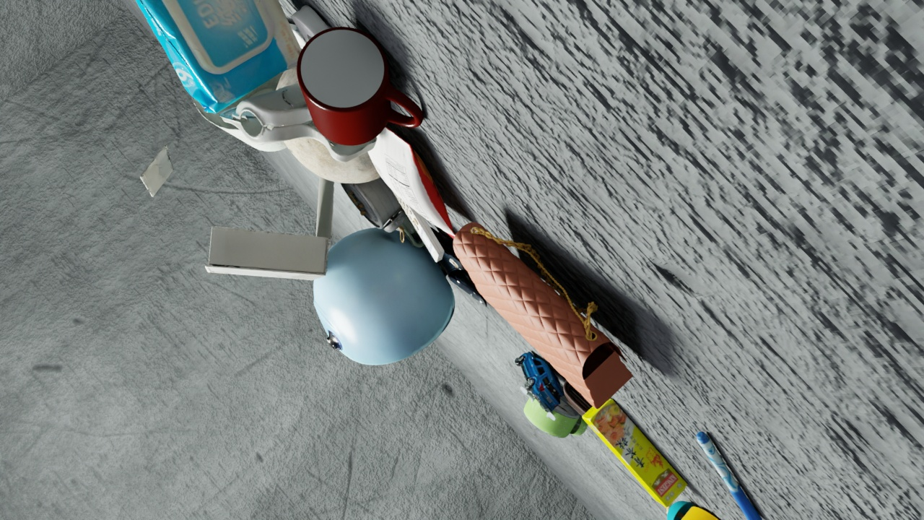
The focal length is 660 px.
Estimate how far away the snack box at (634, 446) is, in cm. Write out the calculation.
Opposite edges: (593, 407), (676, 499)
Real size ≈ 15.3 cm
Apparent size = √((676 − 593)² + (499 − 407)²) = 124 px
Depth = focal length × real size ÷ apparent size = 660 × 15.3 ÷ 124 = 81.4 cm
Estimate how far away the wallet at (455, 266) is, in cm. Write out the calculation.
Opposite edges: (438, 228), (478, 300)
Real size ≈ 11.2 cm
Apparent size = √((478 − 438)² + (300 − 228)²) = 82 px
Depth = focal length × real size ÷ apparent size = 660 × 11.2 ÷ 82 = 90.1 cm
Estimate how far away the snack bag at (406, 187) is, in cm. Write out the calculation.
Opposite edges: (376, 137), (453, 235)
Real size ≈ 13.5 cm
Apparent size = √((453 − 376)² + (235 − 137)²) = 125 px
Depth = focal length × real size ÷ apparent size = 660 × 13.5 ÷ 125 = 71.3 cm
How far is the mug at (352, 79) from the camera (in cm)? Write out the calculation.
Opposite edges: (314, 36), (378, 134)
Real size ≈ 10.1 cm
Apparent size = √((378 − 314)² + (134 − 36)²) = 117 px
Depth = focal length × real size ÷ apparent size = 660 × 10.1 ÷ 117 = 57.0 cm
